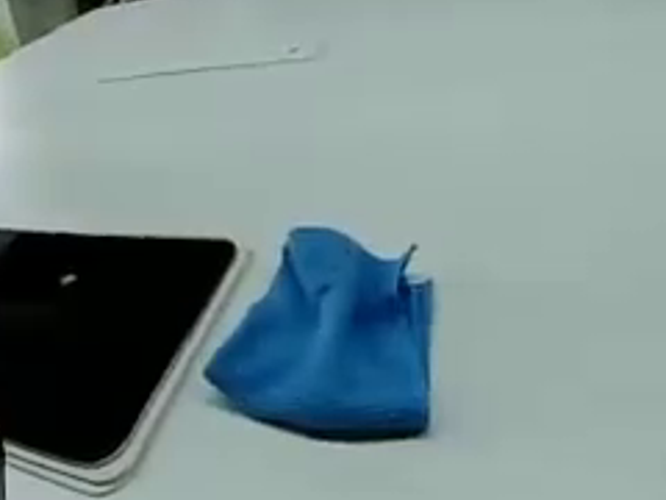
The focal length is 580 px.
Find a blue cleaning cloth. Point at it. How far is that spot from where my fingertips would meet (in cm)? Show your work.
Where the fingertips would meet: pixel (356, 415), depth ≈ 12.8 cm
Blue cleaning cloth: pixel (328, 356), depth ≈ 22.2 cm
Ahead = object depth − fingertip depth = 22.2 − 12.8 = 9.4 cm
Right of the fingertips ≈ -0.3 cm
Down from the fingertips ≈ 1.5 cm
Straight-line distance = √(ahead² + right² + down²) = √(9.4² + (-0.3)² + 1.5²) = 9.5 cm
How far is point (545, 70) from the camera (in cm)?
51.1
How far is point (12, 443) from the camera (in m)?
0.215
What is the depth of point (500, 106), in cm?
45.1
